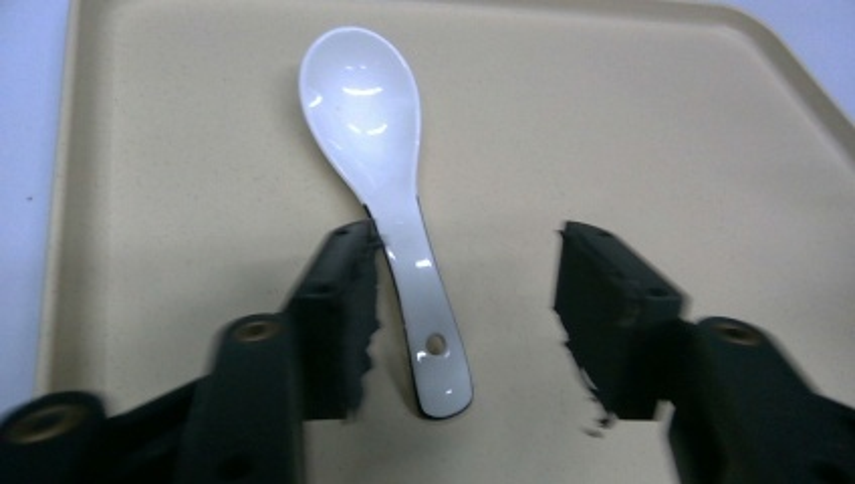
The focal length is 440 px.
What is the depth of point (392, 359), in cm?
13.3
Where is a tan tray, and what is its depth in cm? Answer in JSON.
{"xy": [628, 115], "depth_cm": 22.0}
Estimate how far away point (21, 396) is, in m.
0.107
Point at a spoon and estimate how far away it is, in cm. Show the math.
Location: (357, 83)
Endpoints: (333, 32), (471, 380)
Apparent span = √((471 - 333)² + (380 - 32)²) = 374 px
Actual span ≈ 13.0 cm
Distance = focal length · actual span / apparent span = 440 · 13.0 / 374 = 15.3 cm
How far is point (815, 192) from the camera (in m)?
0.233
